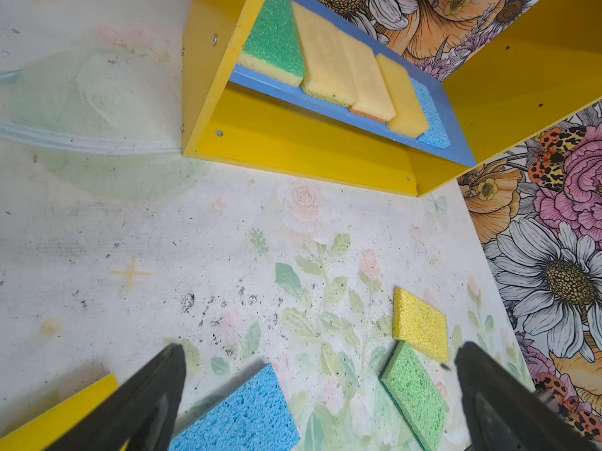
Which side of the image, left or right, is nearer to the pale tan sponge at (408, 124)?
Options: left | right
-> right
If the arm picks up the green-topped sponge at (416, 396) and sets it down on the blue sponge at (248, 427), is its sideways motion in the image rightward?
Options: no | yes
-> no
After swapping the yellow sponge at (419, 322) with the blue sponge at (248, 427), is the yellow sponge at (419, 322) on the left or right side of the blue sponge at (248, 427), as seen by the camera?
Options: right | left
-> left
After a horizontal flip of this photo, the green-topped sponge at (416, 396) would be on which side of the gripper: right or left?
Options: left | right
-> left
